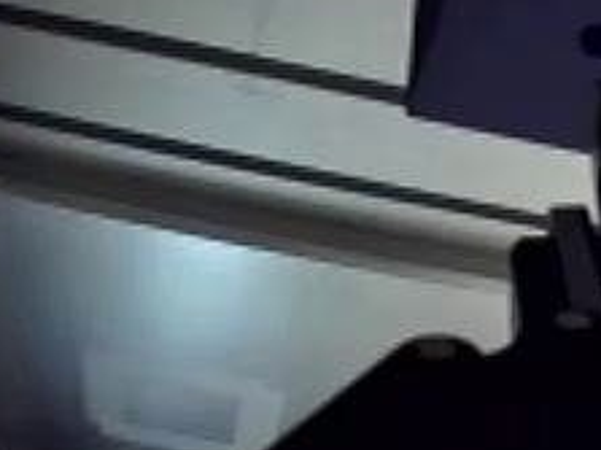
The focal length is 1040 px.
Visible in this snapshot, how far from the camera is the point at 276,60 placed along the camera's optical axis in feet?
1.14

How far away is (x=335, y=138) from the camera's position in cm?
36.6

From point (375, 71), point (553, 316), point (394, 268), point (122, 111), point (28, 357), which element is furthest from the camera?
point (28, 357)

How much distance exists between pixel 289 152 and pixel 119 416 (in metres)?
0.23

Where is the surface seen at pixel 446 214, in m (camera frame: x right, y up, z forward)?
(0.055, 0.004, 0.391)

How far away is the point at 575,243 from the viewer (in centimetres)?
15.7

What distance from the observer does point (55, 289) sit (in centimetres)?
44.7

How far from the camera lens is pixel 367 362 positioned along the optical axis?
0.46 m

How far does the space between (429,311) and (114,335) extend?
149 mm

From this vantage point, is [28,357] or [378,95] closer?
[378,95]

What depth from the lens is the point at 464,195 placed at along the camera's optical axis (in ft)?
1.25

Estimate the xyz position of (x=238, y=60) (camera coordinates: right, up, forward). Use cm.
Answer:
(-2.1, 5.5, 34.8)

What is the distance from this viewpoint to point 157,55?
346mm

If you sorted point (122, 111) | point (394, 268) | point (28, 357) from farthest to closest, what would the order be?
point (28, 357), point (394, 268), point (122, 111)

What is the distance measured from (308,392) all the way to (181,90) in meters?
0.19

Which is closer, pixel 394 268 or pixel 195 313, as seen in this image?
pixel 394 268

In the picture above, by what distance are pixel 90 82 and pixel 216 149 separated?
0.173 feet

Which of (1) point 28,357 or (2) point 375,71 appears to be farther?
(1) point 28,357

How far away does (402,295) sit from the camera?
1.361ft

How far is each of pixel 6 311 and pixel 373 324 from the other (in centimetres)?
17.1

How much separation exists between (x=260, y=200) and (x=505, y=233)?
0.10m

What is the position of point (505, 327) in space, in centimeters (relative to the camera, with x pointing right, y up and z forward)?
(8.5, -4.3, 42.6)

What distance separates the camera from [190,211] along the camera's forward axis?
399 mm
